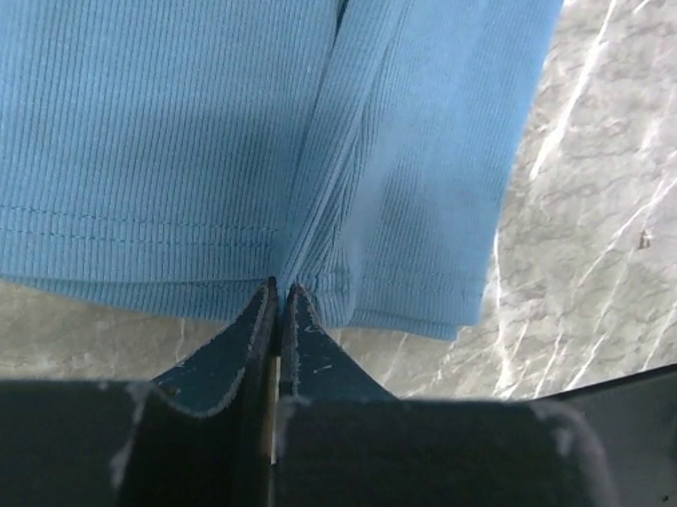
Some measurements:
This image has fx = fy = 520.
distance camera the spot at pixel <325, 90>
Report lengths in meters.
about 0.15 meters
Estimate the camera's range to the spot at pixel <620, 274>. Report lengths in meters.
about 0.25 meters
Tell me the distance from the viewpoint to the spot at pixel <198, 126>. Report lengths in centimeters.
about 14 centimeters
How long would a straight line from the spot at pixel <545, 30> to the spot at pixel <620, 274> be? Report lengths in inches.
about 5 inches
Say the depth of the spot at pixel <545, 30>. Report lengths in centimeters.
about 18 centimeters
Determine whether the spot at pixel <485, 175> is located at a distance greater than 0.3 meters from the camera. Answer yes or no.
no
